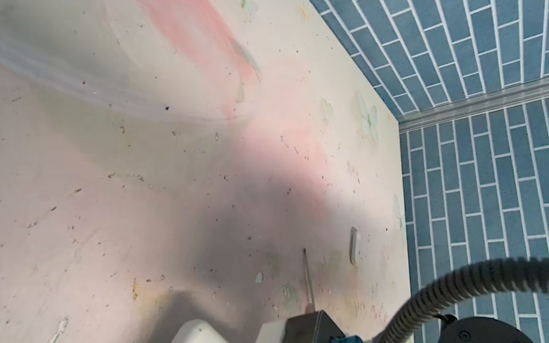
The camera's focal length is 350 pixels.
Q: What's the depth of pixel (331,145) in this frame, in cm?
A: Approx. 53.8 centimeters.
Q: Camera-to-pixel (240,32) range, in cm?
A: Approx. 40.2 centimeters.
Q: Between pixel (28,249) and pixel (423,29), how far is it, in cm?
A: Approx. 65.2 centimeters.
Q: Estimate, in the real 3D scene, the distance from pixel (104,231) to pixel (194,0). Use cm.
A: Approx. 21.9 centimeters.
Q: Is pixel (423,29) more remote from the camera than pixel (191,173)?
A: Yes.
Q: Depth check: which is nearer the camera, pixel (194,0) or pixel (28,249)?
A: Pixel (28,249).
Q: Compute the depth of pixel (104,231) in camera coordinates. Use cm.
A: Approx. 24.8 centimeters.
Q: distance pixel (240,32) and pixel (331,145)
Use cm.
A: Approx. 21.1 centimeters.
